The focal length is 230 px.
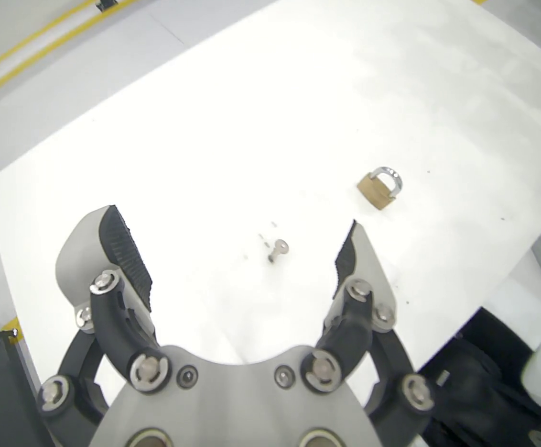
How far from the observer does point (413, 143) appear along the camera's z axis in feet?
1.134

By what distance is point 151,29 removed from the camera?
1.243 meters

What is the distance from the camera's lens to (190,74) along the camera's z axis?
0.377 m

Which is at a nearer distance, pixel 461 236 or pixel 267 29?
pixel 461 236

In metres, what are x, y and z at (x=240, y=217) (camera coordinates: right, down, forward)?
(-0.041, -0.008, 0.307)

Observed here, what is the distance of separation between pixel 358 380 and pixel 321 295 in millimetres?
96

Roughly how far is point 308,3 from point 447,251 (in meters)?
0.509

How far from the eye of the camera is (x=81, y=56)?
1.183 metres

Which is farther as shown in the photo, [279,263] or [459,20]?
[459,20]

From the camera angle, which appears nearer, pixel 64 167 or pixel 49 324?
pixel 49 324

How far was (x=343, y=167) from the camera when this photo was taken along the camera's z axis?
332 millimetres

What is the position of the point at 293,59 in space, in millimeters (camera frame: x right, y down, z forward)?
(42, -285, 387)

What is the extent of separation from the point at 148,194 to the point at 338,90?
340 mm

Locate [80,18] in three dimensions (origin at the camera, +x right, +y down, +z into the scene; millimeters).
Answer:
(-1283, -1401, 1260)

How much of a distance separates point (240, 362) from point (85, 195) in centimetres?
32.0

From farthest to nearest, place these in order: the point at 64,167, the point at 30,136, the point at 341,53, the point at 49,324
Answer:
the point at 30,136 → the point at 341,53 → the point at 64,167 → the point at 49,324

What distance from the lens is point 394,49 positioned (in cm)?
39.6

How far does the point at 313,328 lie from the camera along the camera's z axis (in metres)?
0.272

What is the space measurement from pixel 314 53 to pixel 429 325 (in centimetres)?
44.3

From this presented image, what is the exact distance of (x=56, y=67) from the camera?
3.803 feet

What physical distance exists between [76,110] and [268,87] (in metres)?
1.353

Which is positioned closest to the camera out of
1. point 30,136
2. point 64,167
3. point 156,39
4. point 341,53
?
point 64,167

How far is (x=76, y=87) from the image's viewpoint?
1.128 m
